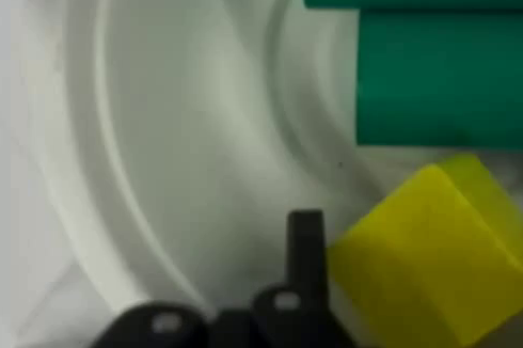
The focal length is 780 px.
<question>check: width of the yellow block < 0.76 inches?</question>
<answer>nope</answer>
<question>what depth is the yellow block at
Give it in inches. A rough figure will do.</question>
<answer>~6 inches</answer>
